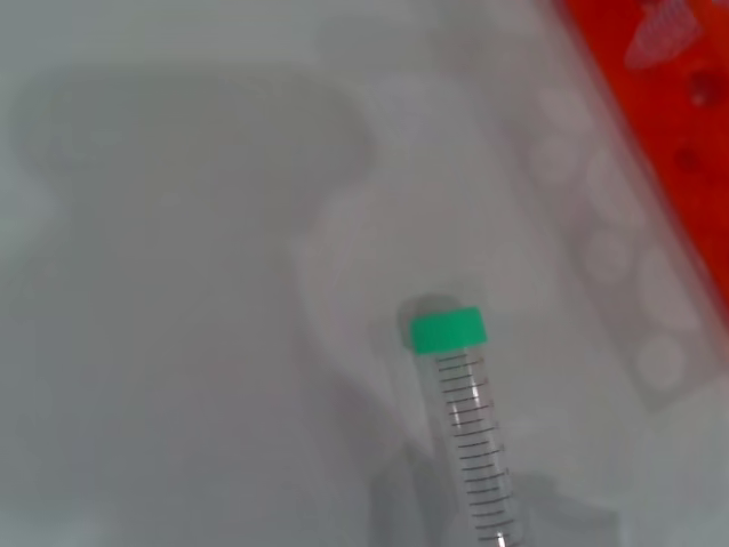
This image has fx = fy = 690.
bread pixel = No bread in view.
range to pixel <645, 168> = 9 inches.
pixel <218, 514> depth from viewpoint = 7 inches.
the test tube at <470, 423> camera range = 8 inches.
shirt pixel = Not found.
